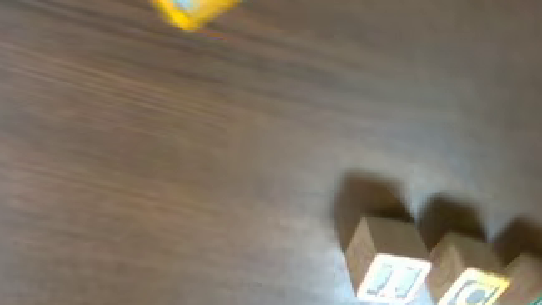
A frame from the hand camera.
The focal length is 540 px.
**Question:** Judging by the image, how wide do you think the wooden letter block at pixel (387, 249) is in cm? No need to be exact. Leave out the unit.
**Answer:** 4

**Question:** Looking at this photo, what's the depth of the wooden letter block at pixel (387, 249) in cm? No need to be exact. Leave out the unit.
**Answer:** 25

